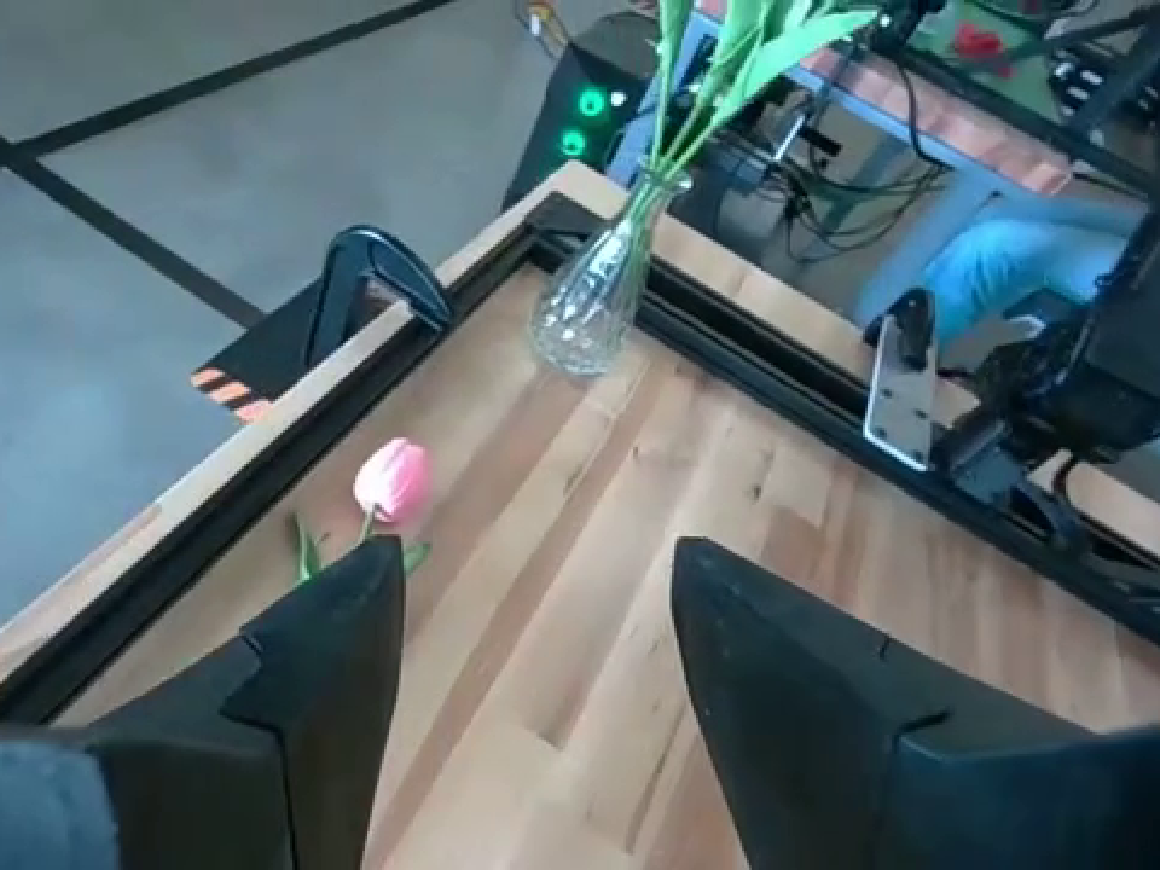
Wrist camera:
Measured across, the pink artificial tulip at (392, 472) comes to 4.5 centimetres.
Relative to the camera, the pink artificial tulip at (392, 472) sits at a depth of 40.4 centimetres.
